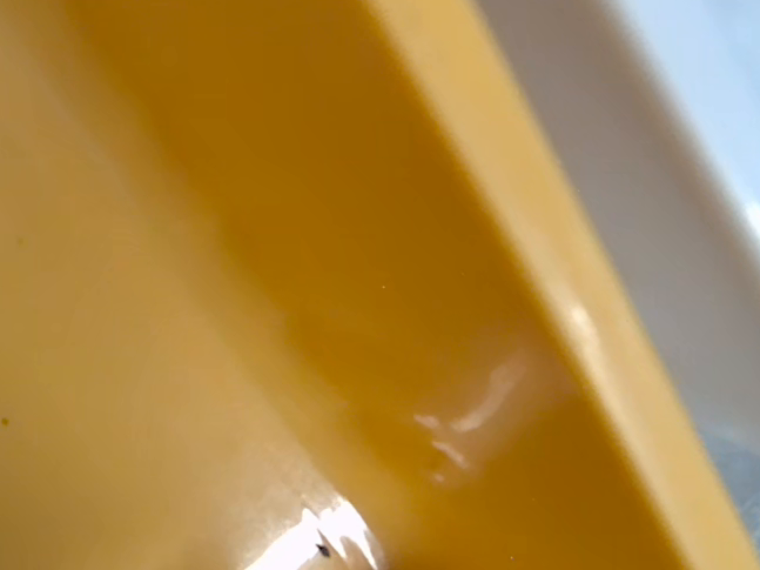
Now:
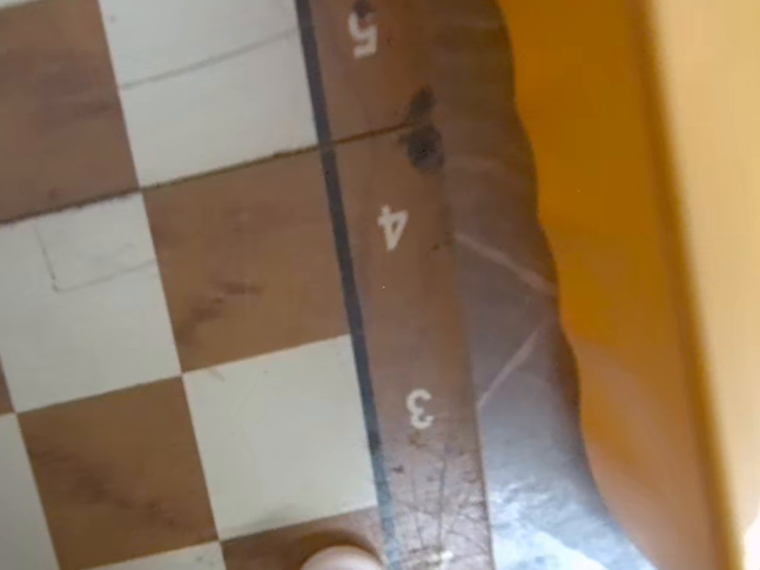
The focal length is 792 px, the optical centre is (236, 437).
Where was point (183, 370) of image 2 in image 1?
out of view
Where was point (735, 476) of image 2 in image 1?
moved
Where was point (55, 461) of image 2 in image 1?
out of view
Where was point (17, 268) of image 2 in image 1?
out of view
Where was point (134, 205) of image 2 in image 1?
out of view
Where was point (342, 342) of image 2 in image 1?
out of view
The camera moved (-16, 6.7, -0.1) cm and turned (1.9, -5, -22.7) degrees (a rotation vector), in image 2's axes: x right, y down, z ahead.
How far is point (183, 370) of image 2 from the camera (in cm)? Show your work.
In image 1: out of view, so can't triangulate
Depth by eye ≈ 11.7 cm
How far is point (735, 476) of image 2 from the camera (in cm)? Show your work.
In image 1: it moved, so can't triangulate
Depth by eye ≈ 6.9 cm
